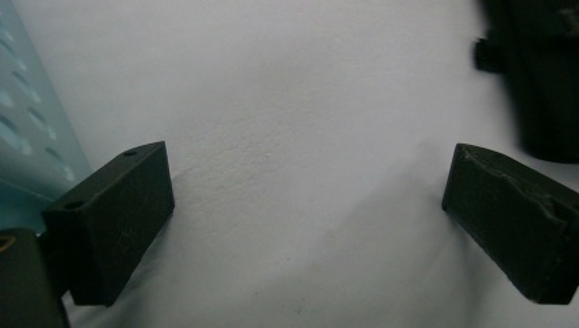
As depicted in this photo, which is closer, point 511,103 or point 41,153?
point 41,153

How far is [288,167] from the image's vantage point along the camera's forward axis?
10.3 cm

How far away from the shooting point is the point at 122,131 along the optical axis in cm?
10.7

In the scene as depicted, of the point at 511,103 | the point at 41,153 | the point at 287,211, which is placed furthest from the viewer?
the point at 511,103

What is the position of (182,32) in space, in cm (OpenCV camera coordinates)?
(-4.6, -5.7, 12.8)

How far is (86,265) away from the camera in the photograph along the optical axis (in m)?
0.058

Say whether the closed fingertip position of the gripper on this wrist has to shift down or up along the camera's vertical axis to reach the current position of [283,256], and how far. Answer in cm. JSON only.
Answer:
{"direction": "down", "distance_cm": 2.2}

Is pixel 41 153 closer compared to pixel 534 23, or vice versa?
pixel 41 153

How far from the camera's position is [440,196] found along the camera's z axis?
3.94 inches

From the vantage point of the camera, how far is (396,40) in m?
0.129

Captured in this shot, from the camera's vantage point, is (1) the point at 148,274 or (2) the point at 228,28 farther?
(2) the point at 228,28

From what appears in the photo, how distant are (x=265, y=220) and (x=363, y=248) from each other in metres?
0.032

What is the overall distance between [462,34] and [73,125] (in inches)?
6.49

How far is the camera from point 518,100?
4.54 inches

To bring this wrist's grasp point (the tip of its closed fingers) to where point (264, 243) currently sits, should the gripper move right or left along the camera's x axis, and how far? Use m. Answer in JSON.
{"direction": "left", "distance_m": 0.018}

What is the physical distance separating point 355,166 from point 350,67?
44 mm

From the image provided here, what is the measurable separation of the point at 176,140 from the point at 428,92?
9.9cm

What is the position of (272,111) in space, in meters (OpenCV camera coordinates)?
(-0.006, -0.020, 0.112)

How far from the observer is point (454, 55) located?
127 mm

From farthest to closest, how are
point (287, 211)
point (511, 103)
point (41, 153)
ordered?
point (511, 103)
point (287, 211)
point (41, 153)

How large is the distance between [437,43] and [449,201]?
0.247 feet

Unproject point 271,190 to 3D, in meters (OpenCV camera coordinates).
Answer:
(-0.006, 0.009, 0.099)

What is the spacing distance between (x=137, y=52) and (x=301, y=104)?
0.237 feet

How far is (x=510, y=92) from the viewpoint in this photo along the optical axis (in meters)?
0.120

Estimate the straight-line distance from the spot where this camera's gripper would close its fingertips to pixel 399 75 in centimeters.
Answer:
5.6

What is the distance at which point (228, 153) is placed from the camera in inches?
4.11

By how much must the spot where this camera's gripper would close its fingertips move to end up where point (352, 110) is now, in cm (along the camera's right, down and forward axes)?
(1.4, -2.7, 0.1)
